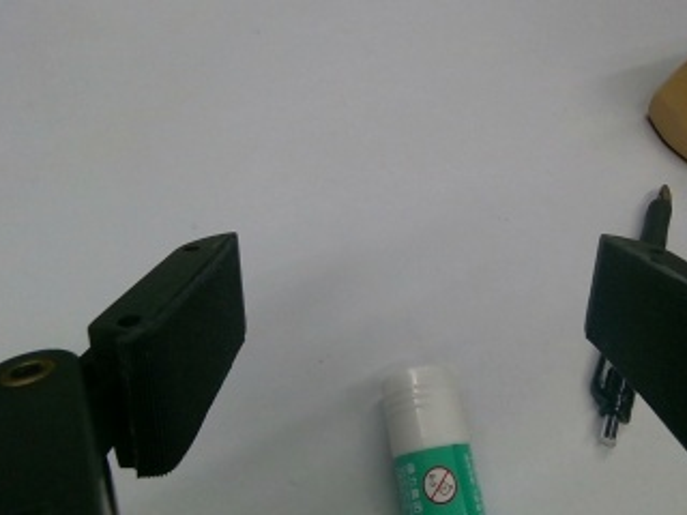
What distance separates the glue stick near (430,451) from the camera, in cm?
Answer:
13.9 centimetres.
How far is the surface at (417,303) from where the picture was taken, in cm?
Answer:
Roughly 19.0 centimetres.
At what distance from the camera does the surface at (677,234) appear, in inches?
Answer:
It's about 8.9 inches away.
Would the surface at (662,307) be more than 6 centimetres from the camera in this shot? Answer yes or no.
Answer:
Yes.
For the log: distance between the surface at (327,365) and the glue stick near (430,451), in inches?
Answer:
Close to 2.0 inches.
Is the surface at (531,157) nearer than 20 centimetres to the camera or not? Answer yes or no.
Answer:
No.
